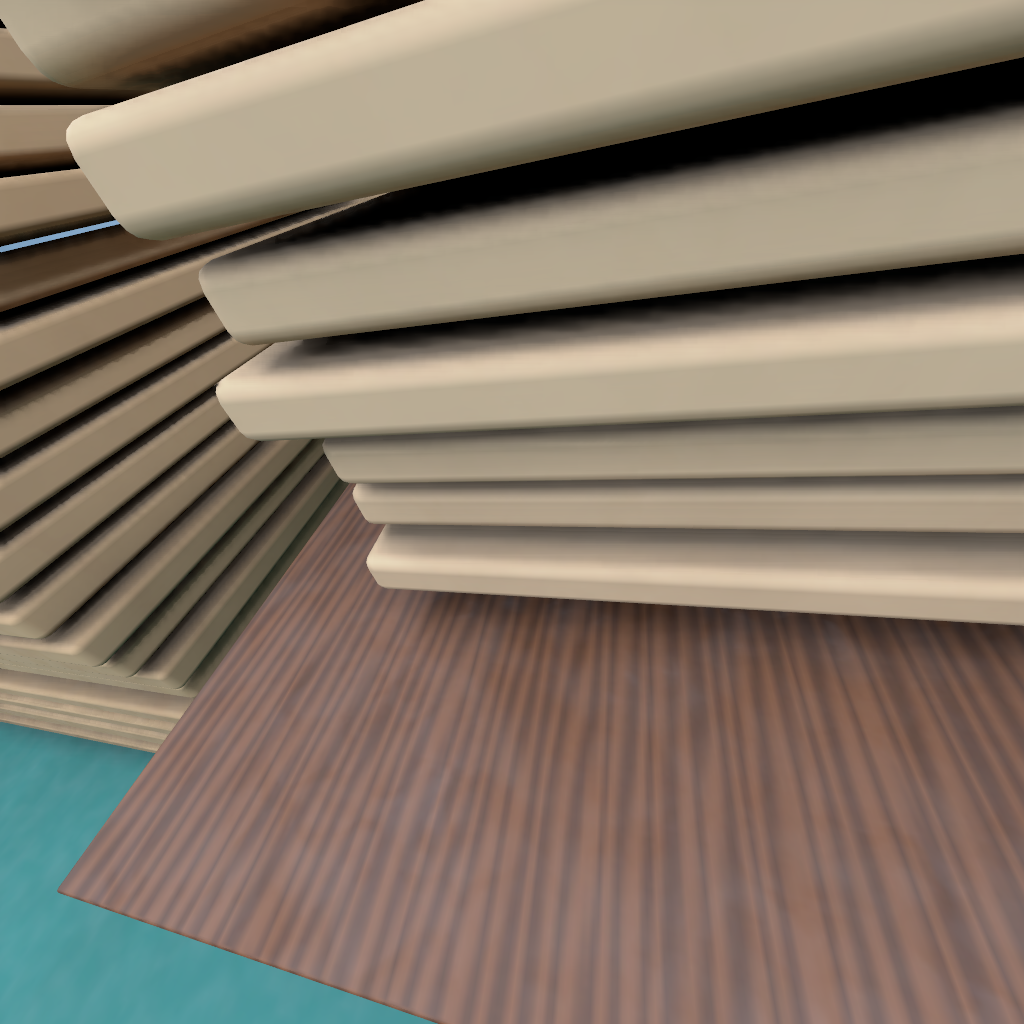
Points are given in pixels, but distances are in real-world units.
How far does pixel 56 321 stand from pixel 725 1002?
78.5cm

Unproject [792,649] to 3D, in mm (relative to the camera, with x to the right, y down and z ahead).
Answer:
(183, 90, 271)

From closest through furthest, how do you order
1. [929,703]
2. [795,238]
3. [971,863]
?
[795,238], [971,863], [929,703]

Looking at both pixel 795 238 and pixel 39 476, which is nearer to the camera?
pixel 795 238

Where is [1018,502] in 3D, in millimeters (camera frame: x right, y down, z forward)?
(234, -4, 192)

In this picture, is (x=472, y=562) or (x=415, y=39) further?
(x=472, y=562)

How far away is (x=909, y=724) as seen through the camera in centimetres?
23.0

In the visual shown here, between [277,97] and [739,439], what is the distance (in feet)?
0.658

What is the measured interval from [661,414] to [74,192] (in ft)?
2.323

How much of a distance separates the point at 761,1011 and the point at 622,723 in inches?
4.66

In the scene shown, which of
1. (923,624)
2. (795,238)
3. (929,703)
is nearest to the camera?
(795,238)

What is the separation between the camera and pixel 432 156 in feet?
0.395

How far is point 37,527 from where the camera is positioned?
1.542 feet

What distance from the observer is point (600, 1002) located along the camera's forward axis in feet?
0.582

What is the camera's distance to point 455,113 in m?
0.112

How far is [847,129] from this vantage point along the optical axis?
0.429 ft

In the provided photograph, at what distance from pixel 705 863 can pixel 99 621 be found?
0.666m

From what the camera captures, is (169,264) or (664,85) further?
(169,264)

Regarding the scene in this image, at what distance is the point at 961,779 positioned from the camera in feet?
0.689

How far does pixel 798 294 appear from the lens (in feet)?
0.516

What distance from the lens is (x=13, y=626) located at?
0.451 meters

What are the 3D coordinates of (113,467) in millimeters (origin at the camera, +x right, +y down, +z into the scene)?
(-523, -58, 544)

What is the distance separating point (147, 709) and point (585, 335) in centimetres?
88.1
